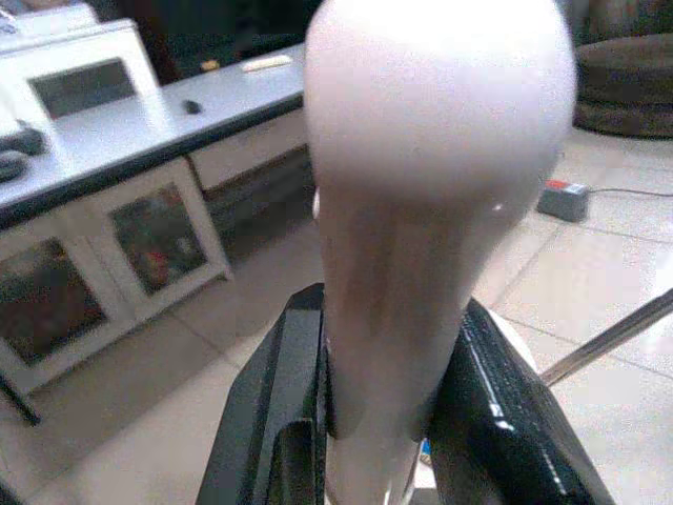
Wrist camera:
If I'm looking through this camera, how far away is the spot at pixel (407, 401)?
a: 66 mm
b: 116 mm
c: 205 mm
a: 66 mm
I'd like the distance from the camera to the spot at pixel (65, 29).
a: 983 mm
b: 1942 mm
a: 983 mm
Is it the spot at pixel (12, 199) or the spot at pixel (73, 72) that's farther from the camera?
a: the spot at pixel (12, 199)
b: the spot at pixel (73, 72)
b: the spot at pixel (73, 72)
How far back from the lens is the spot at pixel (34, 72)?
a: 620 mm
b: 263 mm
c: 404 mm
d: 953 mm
d: 953 mm
